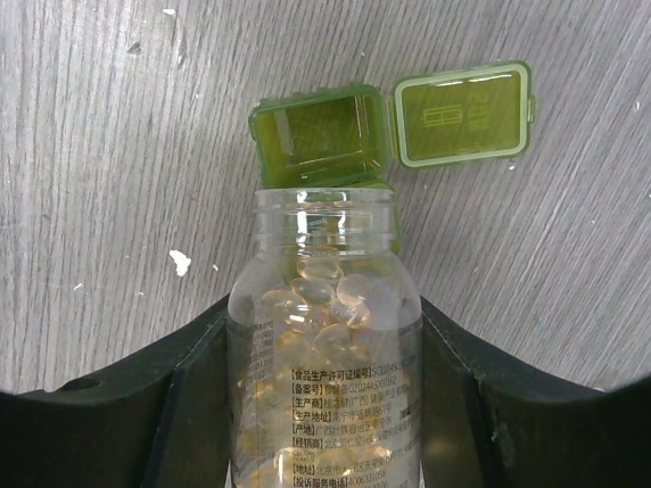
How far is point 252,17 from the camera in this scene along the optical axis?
137 millimetres

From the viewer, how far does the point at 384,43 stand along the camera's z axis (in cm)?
14.6

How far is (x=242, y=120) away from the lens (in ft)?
0.49

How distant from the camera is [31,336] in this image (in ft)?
0.55

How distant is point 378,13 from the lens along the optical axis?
0.14m

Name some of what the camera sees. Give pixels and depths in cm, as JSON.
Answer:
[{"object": "pills", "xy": [332, 299], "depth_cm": 10.0}, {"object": "pill bottle", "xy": [324, 367], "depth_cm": 9.6}, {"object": "green case", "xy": [321, 140], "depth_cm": 14.0}]

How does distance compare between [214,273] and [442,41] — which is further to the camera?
[214,273]

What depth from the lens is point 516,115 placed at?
0.436ft

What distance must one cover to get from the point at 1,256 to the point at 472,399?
0.523 ft

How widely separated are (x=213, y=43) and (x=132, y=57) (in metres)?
0.03

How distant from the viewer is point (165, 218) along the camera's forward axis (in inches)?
6.21

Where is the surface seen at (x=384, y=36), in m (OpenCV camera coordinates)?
(0.019, -0.067, 0.145)

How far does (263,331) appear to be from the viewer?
0.331ft

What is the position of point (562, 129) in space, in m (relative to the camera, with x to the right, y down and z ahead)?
(0.091, -0.044, 0.169)

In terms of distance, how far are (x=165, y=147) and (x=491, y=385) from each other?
0.12m

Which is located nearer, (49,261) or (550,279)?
(49,261)

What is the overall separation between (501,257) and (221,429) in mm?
133
